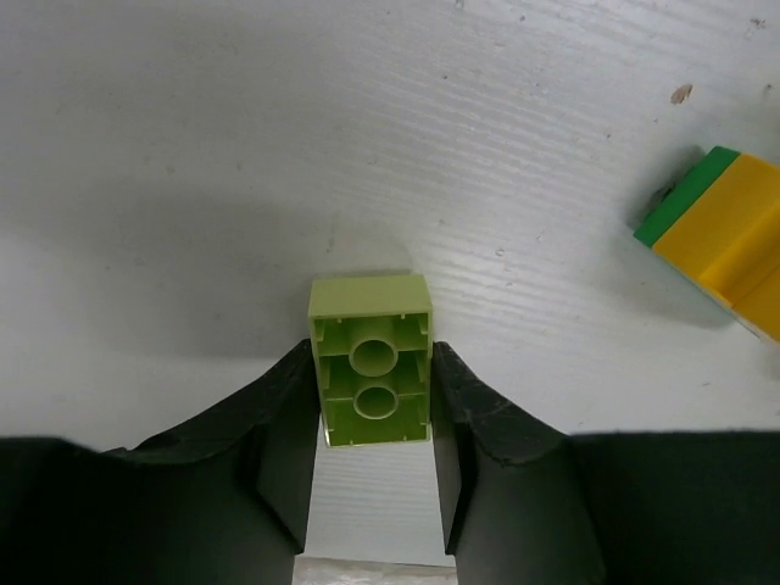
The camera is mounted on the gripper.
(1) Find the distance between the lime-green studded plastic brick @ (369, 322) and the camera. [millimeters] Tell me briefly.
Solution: The camera sees the lime-green studded plastic brick @ (369, 322) at a depth of 129 mm.
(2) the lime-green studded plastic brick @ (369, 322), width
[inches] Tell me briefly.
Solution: The physical width of the lime-green studded plastic brick @ (369, 322) comes out to 1.2 in.
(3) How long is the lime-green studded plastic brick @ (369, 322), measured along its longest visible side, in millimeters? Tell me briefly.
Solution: The physical length of the lime-green studded plastic brick @ (369, 322) comes to roughly 51 mm.
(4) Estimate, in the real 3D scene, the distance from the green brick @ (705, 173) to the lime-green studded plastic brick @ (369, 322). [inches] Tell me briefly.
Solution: From the green brick @ (705, 173) to the lime-green studded plastic brick @ (369, 322) it is 3.9 in.
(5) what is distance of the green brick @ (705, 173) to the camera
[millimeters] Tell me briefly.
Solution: The distance from the camera to the green brick @ (705, 173) is 128 mm.
